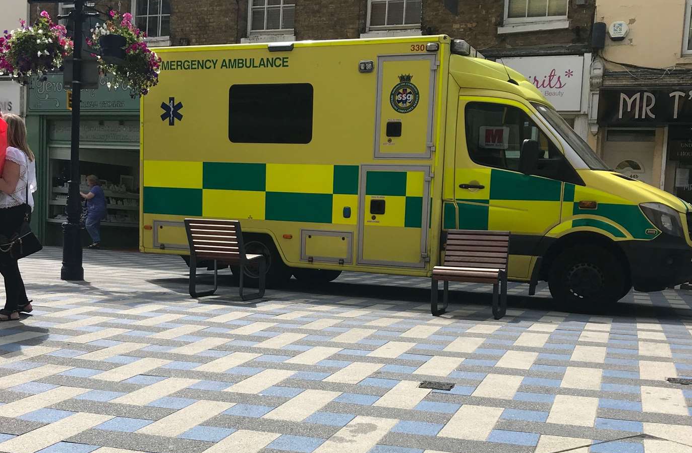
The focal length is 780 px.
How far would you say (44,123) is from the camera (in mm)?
17996

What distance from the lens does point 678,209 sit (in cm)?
863

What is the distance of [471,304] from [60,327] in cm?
491

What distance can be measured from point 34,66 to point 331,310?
505 centimetres

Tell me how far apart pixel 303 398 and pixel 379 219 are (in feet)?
16.3

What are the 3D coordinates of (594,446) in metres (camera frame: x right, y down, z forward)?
(1.21, 1.08, 3.85)

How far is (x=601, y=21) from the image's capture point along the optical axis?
13.2m

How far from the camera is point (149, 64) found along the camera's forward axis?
33.2ft

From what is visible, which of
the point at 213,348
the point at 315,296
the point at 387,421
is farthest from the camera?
the point at 315,296

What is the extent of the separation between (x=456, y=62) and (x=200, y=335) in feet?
15.6

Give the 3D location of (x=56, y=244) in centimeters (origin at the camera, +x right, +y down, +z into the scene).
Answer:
(-686, 42, 1827)

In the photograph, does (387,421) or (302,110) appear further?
(302,110)

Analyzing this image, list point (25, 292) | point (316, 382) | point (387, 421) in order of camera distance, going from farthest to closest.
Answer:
point (25, 292), point (316, 382), point (387, 421)

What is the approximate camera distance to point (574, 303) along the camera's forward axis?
8864 millimetres

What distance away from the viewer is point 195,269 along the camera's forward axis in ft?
28.8

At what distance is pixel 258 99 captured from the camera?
10.1 m

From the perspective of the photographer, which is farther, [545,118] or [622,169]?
[622,169]

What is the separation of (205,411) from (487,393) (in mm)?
1744

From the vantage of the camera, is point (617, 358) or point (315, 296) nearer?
point (617, 358)

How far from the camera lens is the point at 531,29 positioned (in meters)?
13.8

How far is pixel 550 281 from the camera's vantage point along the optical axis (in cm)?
891

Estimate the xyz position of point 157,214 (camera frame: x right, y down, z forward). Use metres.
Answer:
(-2.58, -0.16, 10.62)

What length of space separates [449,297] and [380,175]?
2034 mm
